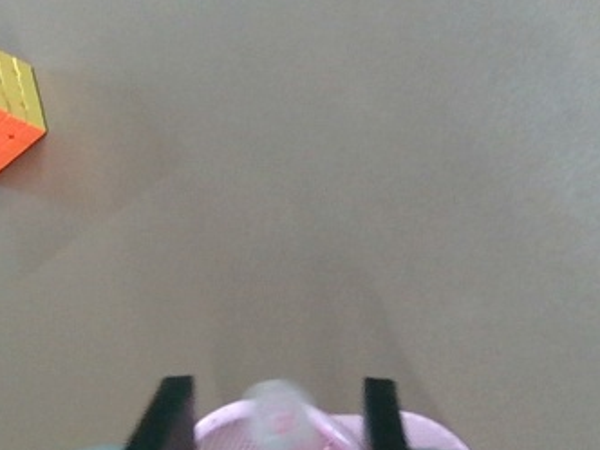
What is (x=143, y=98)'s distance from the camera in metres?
0.406

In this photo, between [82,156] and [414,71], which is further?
[82,156]

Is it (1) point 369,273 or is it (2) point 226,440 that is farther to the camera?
(1) point 369,273

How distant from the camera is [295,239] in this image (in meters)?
0.332

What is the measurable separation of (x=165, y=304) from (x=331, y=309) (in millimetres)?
97

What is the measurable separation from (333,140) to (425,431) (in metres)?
0.138

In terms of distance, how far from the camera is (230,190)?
35.9cm

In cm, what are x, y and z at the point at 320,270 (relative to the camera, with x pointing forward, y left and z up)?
(32.2, -1.0, -2.0)

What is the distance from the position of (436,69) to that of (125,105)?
7.59 inches

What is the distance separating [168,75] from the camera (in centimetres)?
40.0

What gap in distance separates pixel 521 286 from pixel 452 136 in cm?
7.2

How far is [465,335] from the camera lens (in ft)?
0.923

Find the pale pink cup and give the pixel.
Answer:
[434, 440]

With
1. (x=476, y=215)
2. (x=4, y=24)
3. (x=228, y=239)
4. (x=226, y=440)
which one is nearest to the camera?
(x=226, y=440)

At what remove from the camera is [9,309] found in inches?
16.72

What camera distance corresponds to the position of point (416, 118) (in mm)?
313

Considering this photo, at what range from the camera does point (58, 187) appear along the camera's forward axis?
0.428m

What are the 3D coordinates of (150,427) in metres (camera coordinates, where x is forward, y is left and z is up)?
(0.140, 0.029, -0.039)
